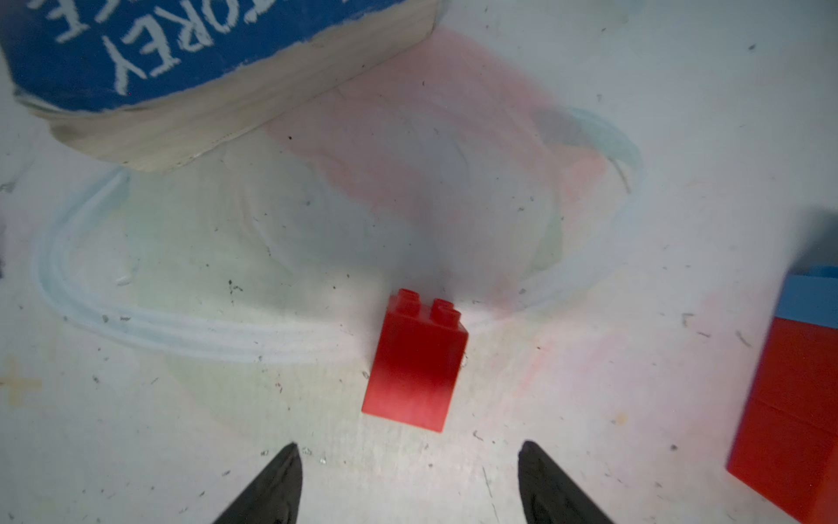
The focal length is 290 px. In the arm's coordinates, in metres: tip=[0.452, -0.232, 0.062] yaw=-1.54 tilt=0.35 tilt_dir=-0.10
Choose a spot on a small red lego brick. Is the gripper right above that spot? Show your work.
Small red lego brick: pixel (415, 367)
Going straight down, the gripper lands at: (407, 415)
Offset right in the picture ≈ 0.003 m
Offset up in the picture ≈ 0.018 m
Picture right, in the arm's axes = (cos(yaw), sin(yaw)) = (cos(-1.54), sin(-1.54)) = (0.031, -1.000)
Picture up, in the arm's axes = (-sin(yaw), cos(yaw)) = (1.000, 0.031)
Move = offset right × picture right + offset up × picture up = 0.003 × (0.031, -1.000) + 0.018 × (1.000, 0.031) = (0.018, -0.002) m
New position = tip + move = (0.452, -0.232) + (0.018, -0.002) = (0.470, -0.234) m
Distance to move = √(0.018² + (-0.002)²) = 0.018 m
Lined up (within 0.02 m)? 0.018 < 0.02, so yes
